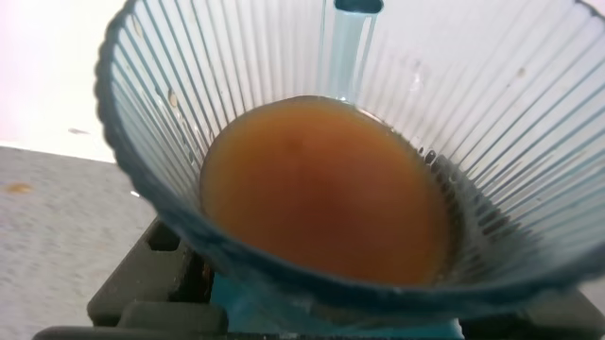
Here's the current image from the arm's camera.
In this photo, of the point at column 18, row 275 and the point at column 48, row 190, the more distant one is the point at column 48, row 190.
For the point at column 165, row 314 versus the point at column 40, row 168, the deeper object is the point at column 40, row 168.
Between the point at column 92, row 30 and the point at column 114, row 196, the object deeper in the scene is the point at column 114, row 196.
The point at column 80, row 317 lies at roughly 25.3 centimetres from the camera.
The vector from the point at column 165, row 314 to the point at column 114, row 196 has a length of 31.2 centimetres.
